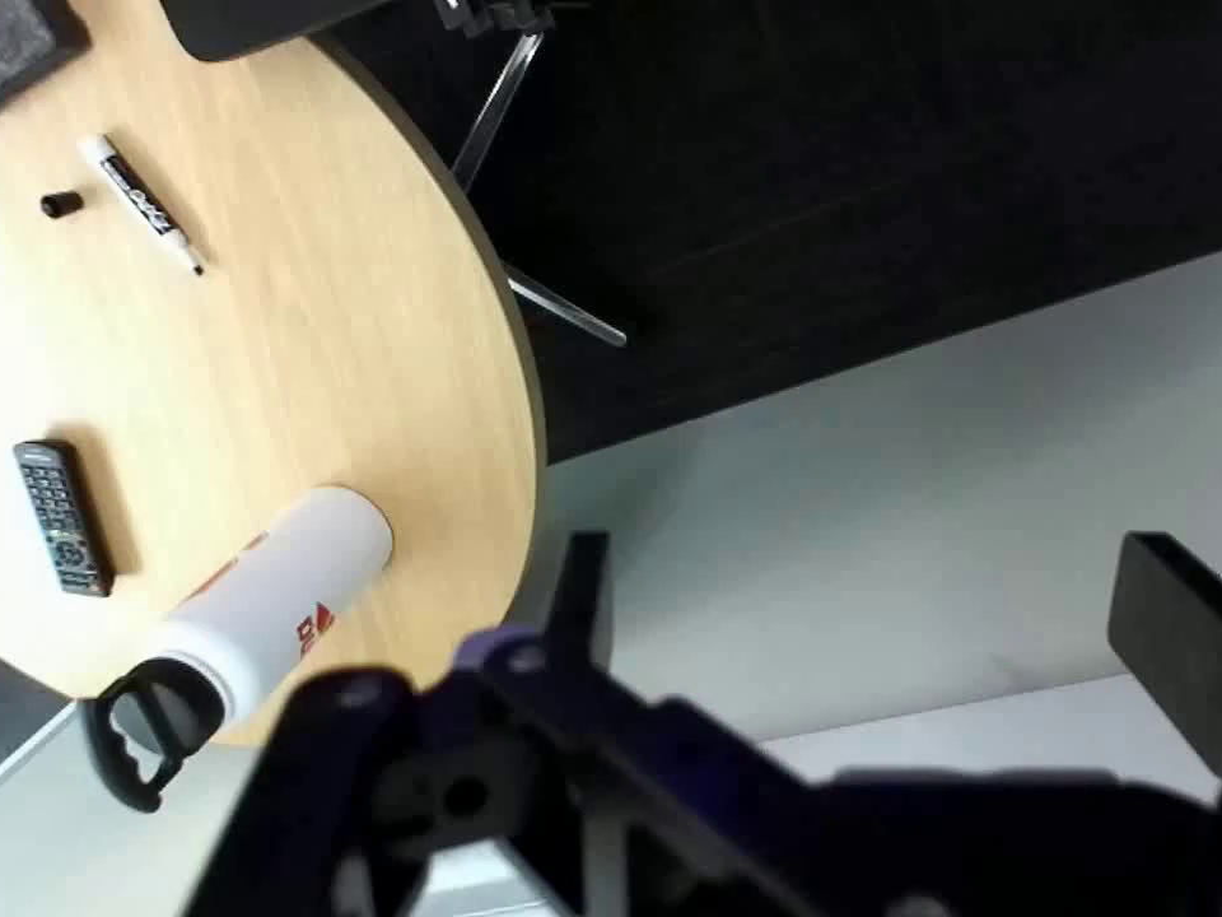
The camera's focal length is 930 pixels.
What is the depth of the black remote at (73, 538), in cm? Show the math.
Real size ≈ 15.3 cm
Edge pixels: (40, 440), (92, 595)
Size in the image = √((92 - 40)² + (595 - 440)²) = 163 px
Depth = focal length × real size / size in the image = 930 × 15.3 / 163 = 87.3 cm
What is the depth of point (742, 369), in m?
1.395
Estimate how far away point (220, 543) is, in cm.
84.4
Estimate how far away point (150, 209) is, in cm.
70.0
